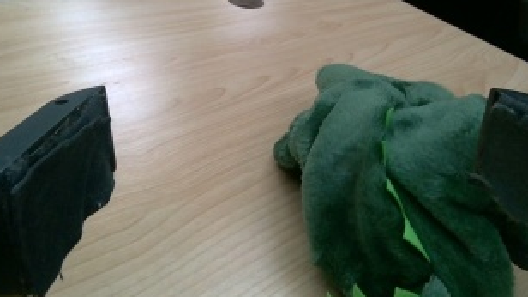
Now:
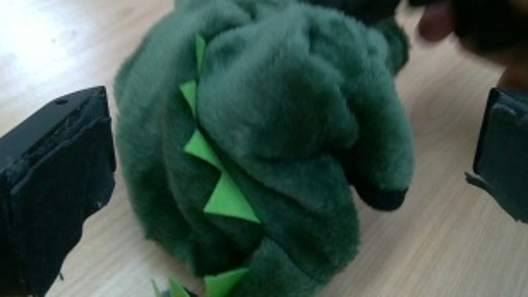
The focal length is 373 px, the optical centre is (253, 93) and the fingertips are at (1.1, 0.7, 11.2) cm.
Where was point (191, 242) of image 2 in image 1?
[358, 272]
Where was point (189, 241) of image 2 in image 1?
[357, 270]
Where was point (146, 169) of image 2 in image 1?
[332, 202]
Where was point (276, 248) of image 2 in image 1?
[442, 286]
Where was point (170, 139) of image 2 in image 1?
[365, 180]
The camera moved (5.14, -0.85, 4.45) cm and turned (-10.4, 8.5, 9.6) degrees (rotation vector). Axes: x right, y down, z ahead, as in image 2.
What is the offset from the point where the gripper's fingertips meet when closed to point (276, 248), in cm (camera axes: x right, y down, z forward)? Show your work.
Same point in image 1: (442, 286)
Lens distortion: small
Without the rotation = (442, 286) rotated by (10.4, -8.5, -9.6) degrees = (388, 173)
Disparity in x = 388 - 276 = 112 px
Pixels from centre = 388 - 253 = 135 px
Depth = (focal length * move right - pixels from centre * move ahead) / disparity = (373 * 5.14 - 135 * 4.45) / 112 = (1917.22 - 600.75) / 112 = 1316.47 / 112 = 11.8 cm
Right of the camera = (x - centre x) * depth / focal length = (276 - 253) * 11.8 / 373 = 0.7 cm
Down from the camera = (y - centre y) * depth / focal length = (248 - 93) * 11.8 / 373 = 4.9 cm
Offset = (right, down, depth) - fingertips = (0.7, 4.9, 11.8) - (1.1, 0.7, 11.2) = (-0.4, 4.2, 0.6) cm
Between the fingers? no
